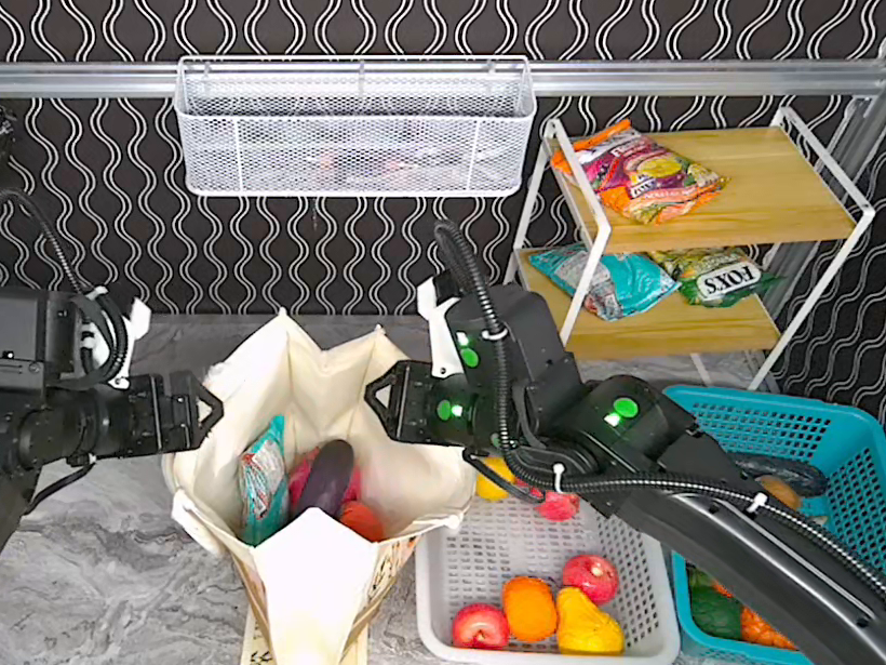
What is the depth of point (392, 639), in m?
0.914
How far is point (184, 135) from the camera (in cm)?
89.4
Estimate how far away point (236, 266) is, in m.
1.207
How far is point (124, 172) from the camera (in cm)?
108.5
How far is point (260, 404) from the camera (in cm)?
86.5
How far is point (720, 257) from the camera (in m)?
1.030
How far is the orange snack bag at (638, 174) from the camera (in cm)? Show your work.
Real span ≈ 14.9 cm
Edges: (577, 142), (698, 207)
Span in pixels = √((698 - 577)² + (207 - 142)²) = 137 px
Focal length ≈ 810 px
Distance from the camera = focal length · real span / span in pixels = 810 · 14.9 / 137 = 88.1 cm
